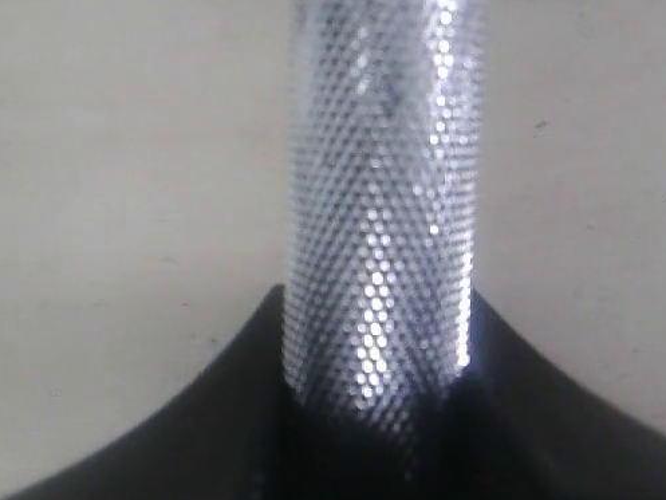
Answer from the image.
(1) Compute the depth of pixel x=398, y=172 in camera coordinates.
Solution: 8.1 centimeters
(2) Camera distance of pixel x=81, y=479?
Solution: 6.3 centimeters
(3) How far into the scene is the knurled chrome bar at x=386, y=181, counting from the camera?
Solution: 8.2 centimeters
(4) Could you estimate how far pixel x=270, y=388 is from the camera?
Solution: 8.6 centimeters
